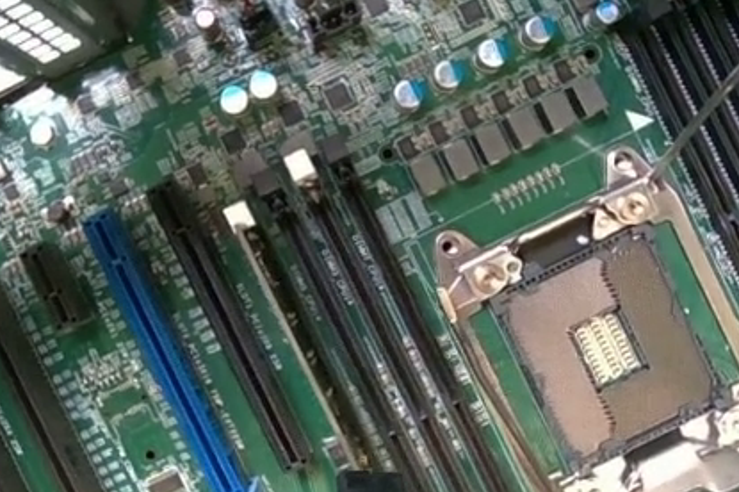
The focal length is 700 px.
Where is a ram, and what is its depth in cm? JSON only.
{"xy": [285, 334], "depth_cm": 20.7}
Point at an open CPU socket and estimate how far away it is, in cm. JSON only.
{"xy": [604, 352], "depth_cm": 20.6}
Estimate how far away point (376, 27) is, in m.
0.207
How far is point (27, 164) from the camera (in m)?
0.208
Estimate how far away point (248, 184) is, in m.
0.204
